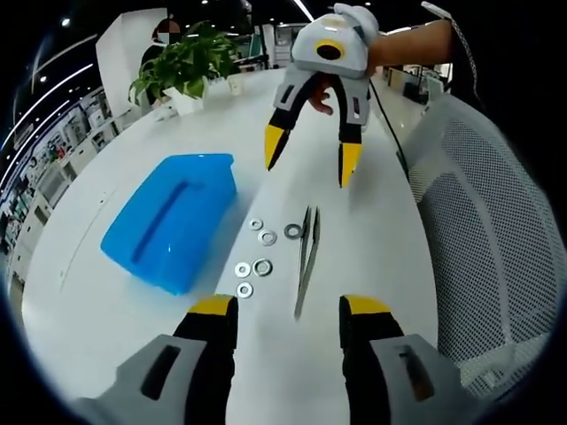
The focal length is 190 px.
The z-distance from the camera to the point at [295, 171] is 26.7 cm.
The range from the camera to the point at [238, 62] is 124.2 cm.
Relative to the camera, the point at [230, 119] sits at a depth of 43.6 cm.
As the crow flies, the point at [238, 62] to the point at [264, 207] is 175.0 cm.
